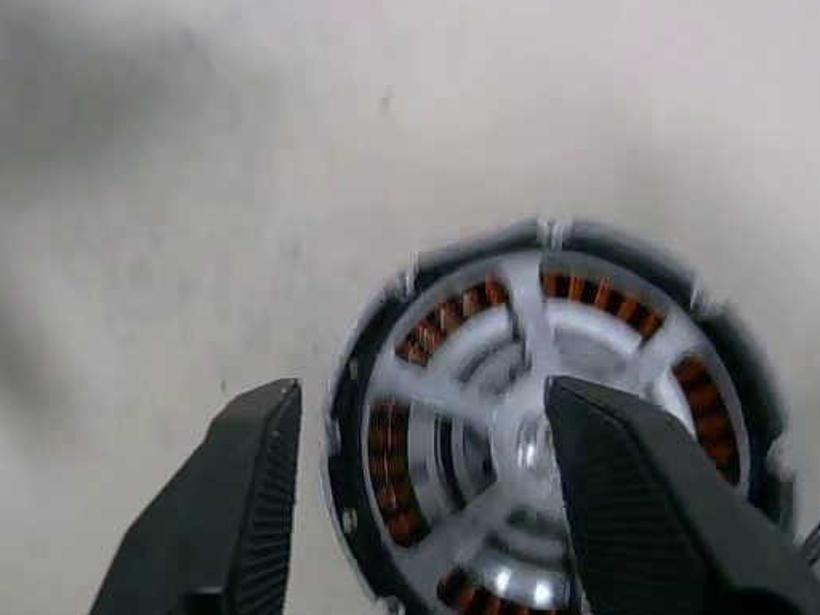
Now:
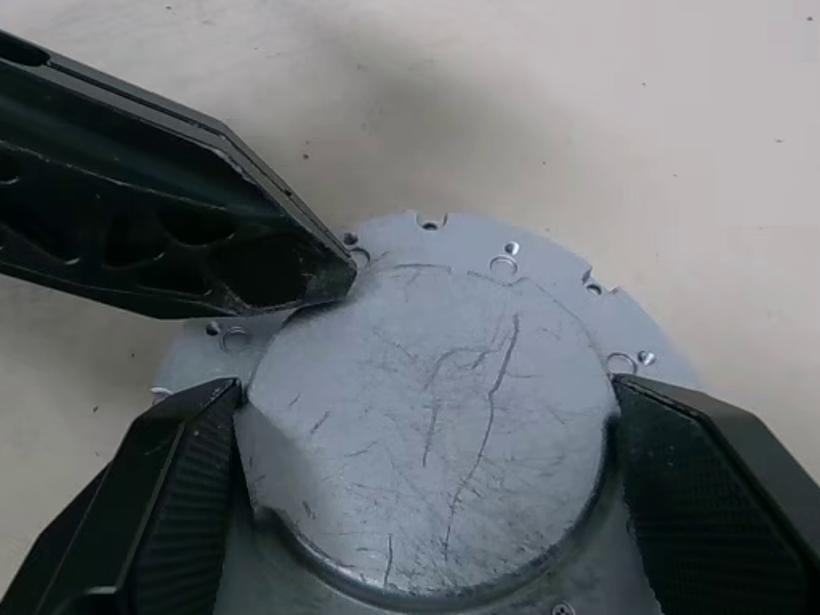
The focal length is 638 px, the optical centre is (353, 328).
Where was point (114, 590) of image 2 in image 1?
on the gripper
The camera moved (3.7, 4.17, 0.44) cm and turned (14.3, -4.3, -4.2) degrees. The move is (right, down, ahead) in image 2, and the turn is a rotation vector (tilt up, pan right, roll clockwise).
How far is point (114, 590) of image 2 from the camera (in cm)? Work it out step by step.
Same point in image 1: it moves with the camera, so can't triangulate
Depth by eye ≈ 5.7 cm
